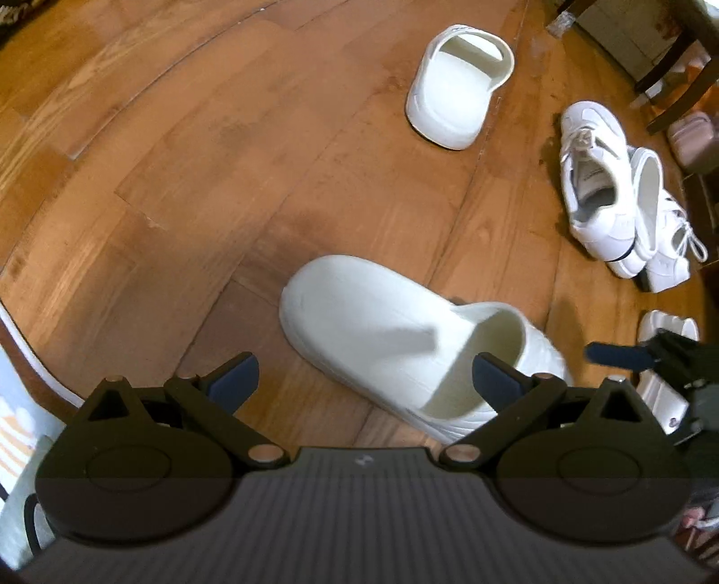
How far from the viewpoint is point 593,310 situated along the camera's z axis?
33.0 centimetres

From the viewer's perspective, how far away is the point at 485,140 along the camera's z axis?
0.352m

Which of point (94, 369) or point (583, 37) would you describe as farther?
point (583, 37)

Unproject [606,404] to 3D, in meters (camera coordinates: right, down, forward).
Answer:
(0.065, 0.034, 0.068)

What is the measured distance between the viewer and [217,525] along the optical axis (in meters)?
0.040

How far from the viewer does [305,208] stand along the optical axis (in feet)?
0.844

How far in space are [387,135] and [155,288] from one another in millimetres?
245

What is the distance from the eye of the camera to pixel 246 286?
8.91 inches

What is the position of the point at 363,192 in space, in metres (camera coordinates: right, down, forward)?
(0.000, -0.073, 0.278)

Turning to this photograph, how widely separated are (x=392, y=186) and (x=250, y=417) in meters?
0.219

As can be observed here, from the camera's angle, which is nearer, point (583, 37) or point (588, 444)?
point (588, 444)

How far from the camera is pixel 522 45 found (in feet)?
1.655

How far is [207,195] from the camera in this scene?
0.771 ft

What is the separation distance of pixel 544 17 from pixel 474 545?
3.771ft

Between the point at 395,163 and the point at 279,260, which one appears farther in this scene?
the point at 395,163

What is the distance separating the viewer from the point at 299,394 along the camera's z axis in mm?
217

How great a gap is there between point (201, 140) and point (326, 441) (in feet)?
0.845

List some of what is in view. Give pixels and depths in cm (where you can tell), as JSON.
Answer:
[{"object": "white sandal", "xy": [658, 398]}, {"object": "cream clog", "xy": [396, 342]}, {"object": "cream slide", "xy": [454, 86], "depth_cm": 32.2}]
